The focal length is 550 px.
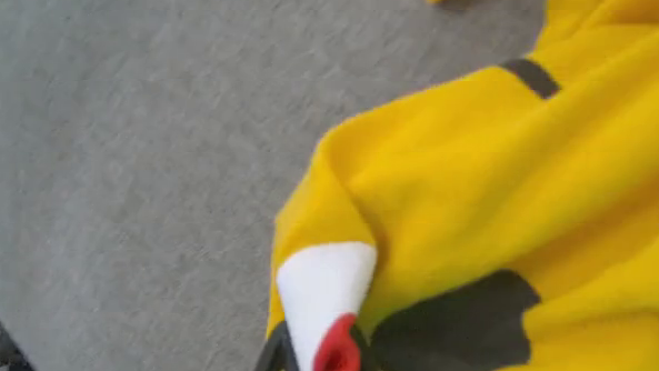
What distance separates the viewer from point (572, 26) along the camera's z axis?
124 mm

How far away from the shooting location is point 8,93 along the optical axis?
19.4 cm

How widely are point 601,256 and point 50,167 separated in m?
0.17

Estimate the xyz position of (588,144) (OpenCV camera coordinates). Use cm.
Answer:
(4.7, -0.7, 10.4)

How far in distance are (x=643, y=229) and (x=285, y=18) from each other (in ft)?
0.33

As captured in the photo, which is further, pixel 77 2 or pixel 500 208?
pixel 77 2

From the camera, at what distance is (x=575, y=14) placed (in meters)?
0.12

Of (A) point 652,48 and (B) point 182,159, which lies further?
(B) point 182,159

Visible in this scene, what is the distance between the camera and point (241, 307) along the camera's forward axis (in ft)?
0.51

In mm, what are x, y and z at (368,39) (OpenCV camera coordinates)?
(9, -35, 141)

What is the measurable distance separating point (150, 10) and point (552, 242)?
0.13 m

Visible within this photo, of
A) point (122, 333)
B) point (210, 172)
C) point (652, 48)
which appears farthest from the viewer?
point (122, 333)

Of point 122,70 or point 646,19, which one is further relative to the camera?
point 122,70

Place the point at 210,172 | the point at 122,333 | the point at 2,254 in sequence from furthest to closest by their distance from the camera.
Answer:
the point at 2,254 > the point at 122,333 > the point at 210,172

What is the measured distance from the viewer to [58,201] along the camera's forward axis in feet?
0.62

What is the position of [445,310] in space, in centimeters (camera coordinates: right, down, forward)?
(2.4, 2.7, 11.6)

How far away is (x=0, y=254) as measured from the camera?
20.5cm

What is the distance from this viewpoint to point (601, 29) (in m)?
0.12

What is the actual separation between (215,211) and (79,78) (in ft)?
0.22

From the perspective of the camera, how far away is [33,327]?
0.20 metres

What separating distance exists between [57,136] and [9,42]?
39 millimetres

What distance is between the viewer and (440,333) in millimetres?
115

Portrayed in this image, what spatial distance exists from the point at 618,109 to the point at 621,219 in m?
0.02
